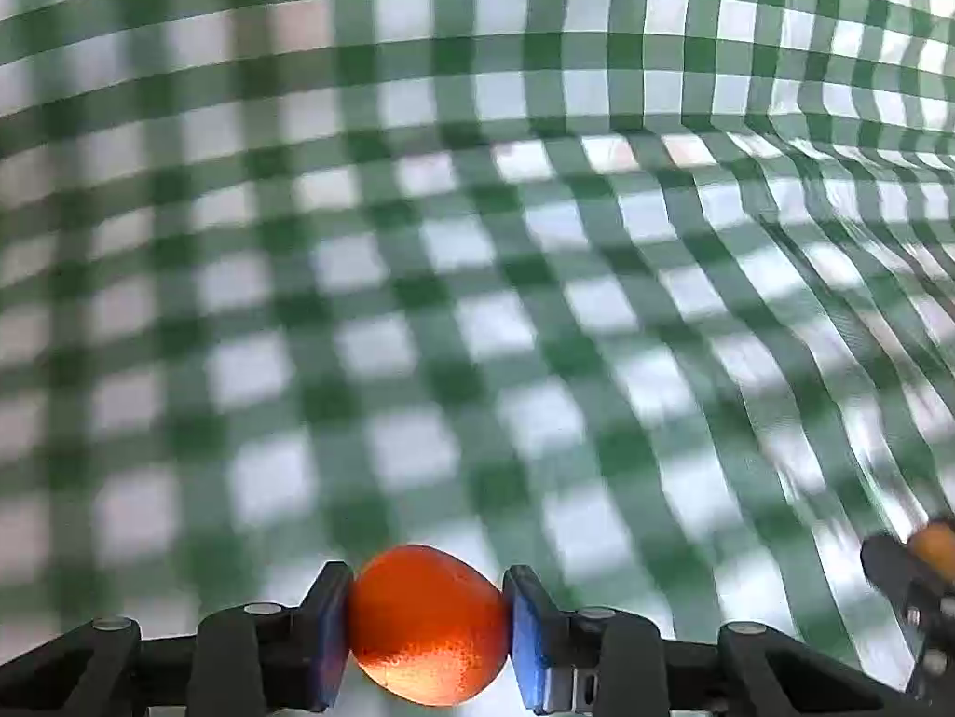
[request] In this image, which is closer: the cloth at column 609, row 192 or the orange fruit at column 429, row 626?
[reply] The orange fruit.
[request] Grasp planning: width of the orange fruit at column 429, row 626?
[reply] Approx. 0.033 m.
